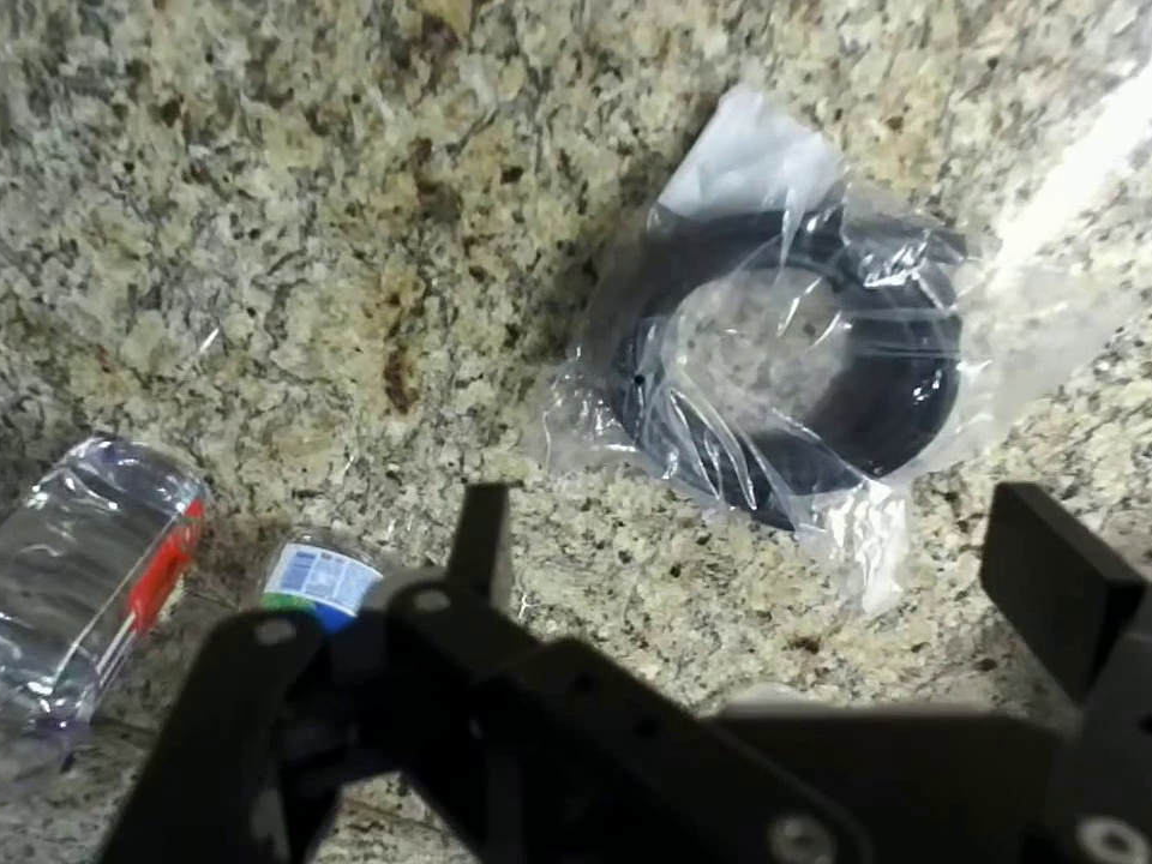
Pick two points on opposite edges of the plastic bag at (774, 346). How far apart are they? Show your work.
True size ≈ 17.2 cm
Edges: (605, 251), (966, 454)
Size in pixels = √((966 − 605)² + (454 − 251)²) = 414 px
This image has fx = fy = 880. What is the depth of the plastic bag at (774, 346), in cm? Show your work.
Depth = focal length × true size ÷ size in pixels = 880 × 17.2 ÷ 414 = 36.6 cm
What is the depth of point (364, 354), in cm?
35.9
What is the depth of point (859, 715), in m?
0.097
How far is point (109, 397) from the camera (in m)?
0.377
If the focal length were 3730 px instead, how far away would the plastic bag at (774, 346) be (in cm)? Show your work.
Depth = focal length × true size ÷ size in pixels = 3730 × 17.2 ÷ 414 = 155.0 cm
